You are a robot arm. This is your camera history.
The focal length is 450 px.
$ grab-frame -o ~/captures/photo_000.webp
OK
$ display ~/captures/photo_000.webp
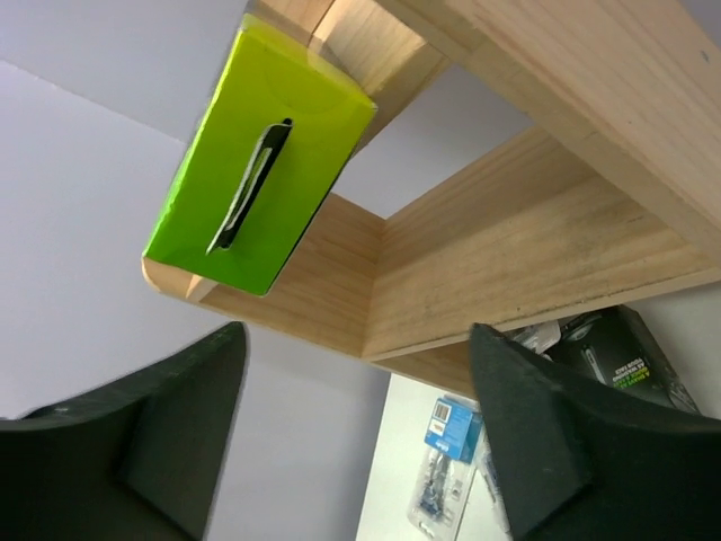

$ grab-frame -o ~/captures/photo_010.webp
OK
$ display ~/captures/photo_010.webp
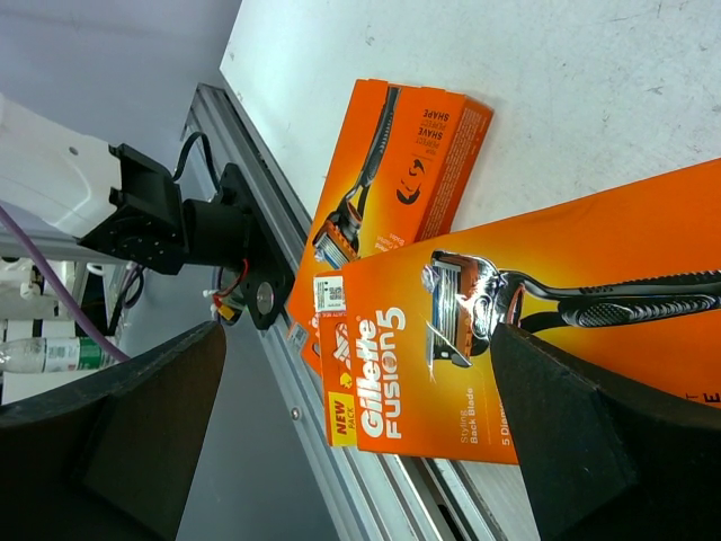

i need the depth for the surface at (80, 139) 13.1 in
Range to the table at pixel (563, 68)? 8.3 in
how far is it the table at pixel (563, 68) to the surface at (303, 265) 8.0 in
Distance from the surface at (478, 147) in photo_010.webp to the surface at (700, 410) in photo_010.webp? 7.5 in
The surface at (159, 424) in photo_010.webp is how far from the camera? 4.0 in
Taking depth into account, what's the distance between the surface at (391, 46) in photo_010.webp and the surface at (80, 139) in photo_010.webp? 9.5 in
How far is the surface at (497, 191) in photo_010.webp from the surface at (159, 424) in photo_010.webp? 7.6 in
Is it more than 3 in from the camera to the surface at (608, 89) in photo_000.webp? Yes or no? Yes
